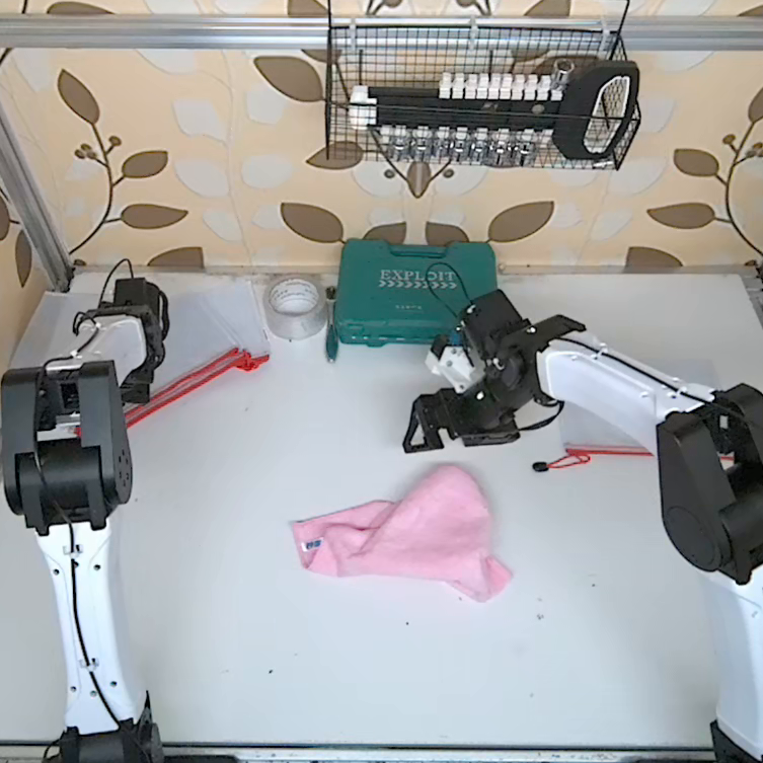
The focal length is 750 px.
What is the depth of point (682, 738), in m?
0.796
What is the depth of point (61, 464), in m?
0.622
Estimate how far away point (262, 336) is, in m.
1.137
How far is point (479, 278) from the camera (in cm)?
118.9
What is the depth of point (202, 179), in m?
1.125
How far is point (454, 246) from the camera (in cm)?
120.4
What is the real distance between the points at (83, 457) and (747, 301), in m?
1.035
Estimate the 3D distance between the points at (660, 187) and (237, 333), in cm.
67.7
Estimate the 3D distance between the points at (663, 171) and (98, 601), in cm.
95.0
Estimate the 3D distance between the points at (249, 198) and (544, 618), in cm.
72.8
